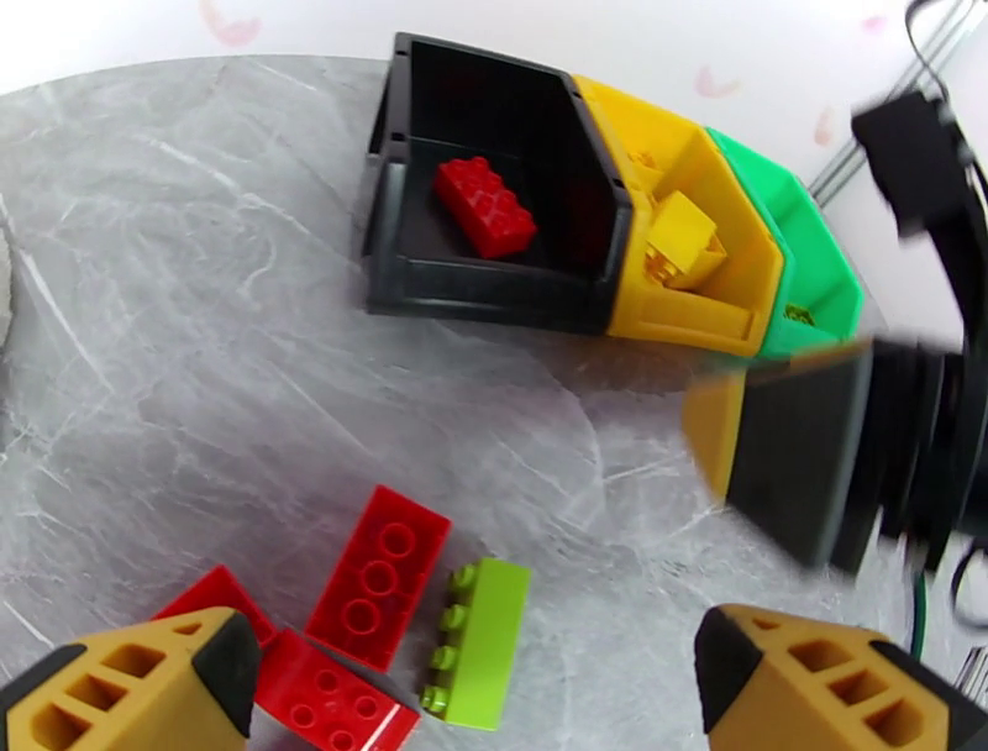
I need the approach-axis distance from the fingertips to the yellow bin near (663,155). 13.3 inches
I need the approach-axis distance from the fingertips to the green bin near (818,300). 11.3 inches
I need the approach-axis distance from the fingertips to the red lego near (364,608). 2.2 inches
I need the approach-axis distance from the fingertips to the green lego near (482,621). 2.2 inches
side-to-side offset of the yellow bin near (663,155) from fingertips right by 5.5 inches
How far left/right must the TCP travel to sit in line with the green bin near (818,300)? right by 10.9 inches
The red lego near (364,608), left of the hand or right of it? left
